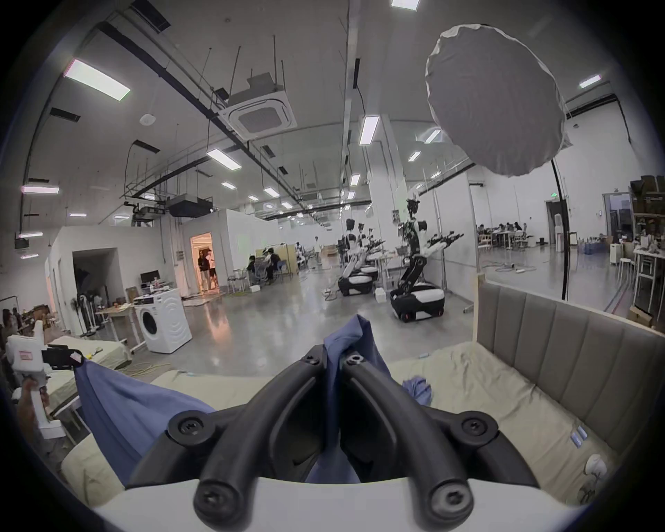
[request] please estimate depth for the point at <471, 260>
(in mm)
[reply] 2228 millimetres
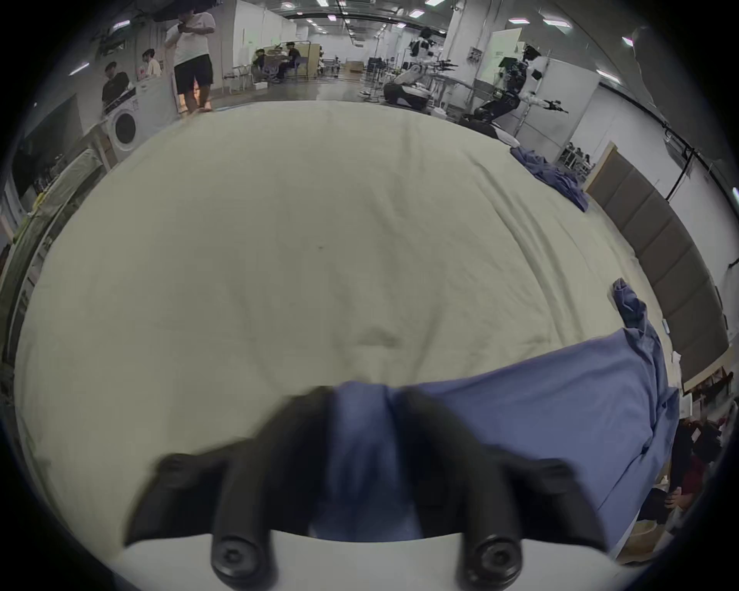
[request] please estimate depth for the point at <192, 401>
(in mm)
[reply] 85 millimetres
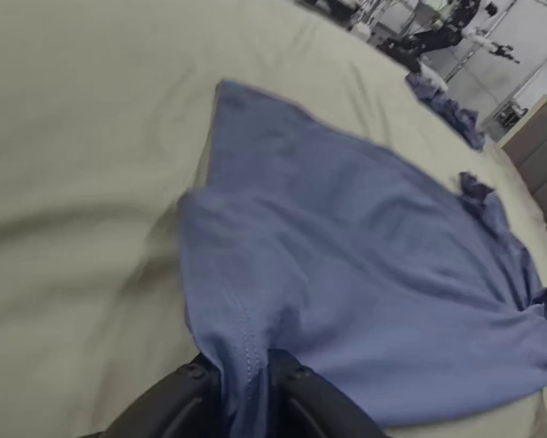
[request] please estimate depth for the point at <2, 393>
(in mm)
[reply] 92 millimetres
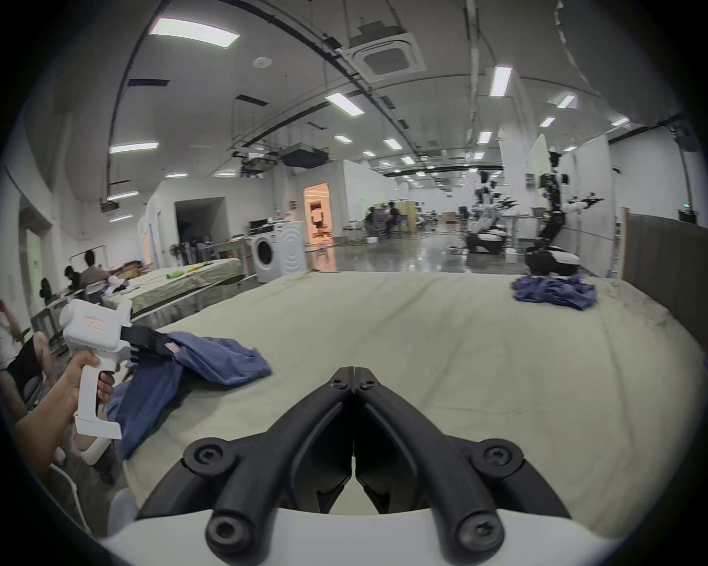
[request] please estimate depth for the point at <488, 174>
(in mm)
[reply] 3113 millimetres
